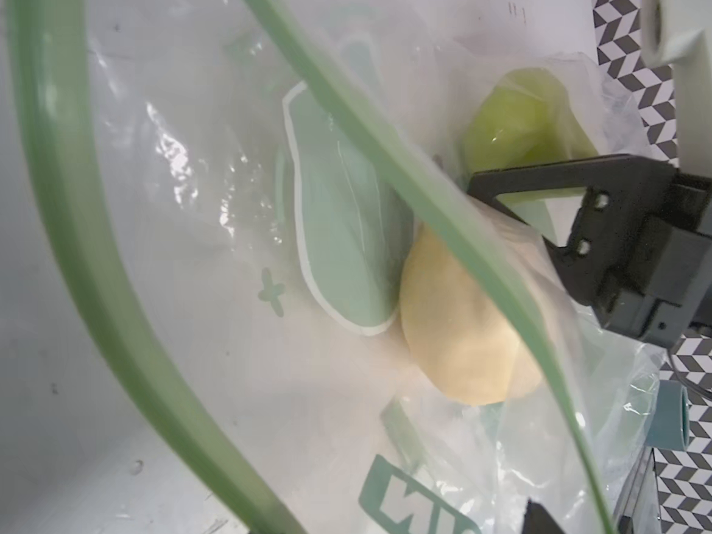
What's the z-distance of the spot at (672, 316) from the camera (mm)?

approximately 160 mm

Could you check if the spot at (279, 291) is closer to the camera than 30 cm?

yes

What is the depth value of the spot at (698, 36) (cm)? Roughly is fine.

approximately 16 cm

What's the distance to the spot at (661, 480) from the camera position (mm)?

approximately 635 mm

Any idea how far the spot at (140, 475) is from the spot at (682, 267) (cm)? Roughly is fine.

approximately 20 cm

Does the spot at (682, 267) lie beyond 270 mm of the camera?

no

